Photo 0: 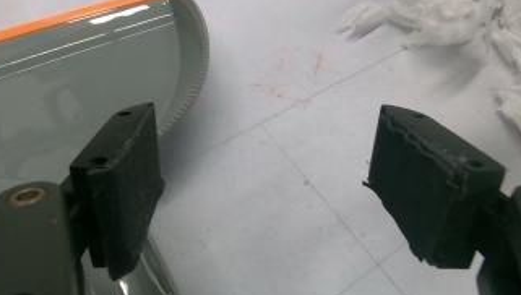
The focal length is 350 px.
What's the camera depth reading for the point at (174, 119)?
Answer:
152 mm
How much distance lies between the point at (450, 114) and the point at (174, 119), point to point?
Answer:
160 mm
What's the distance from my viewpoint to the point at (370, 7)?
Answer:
259 mm
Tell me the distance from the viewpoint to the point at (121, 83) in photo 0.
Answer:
204 mm
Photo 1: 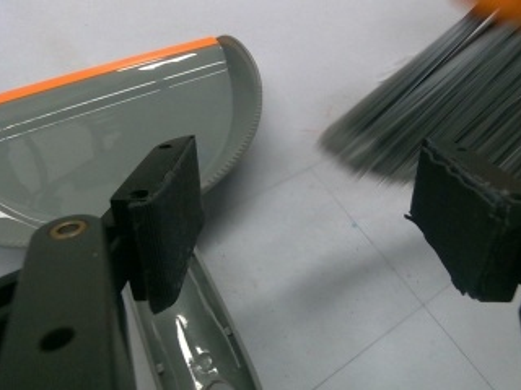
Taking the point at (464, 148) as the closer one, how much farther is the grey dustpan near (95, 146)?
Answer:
118 mm
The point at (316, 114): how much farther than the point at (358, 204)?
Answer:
36 mm
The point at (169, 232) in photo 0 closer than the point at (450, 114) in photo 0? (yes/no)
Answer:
yes
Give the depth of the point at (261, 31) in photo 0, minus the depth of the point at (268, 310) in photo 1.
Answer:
78 mm
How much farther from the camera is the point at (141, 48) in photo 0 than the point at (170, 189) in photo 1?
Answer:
134 mm
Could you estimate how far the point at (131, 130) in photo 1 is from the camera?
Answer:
219 mm
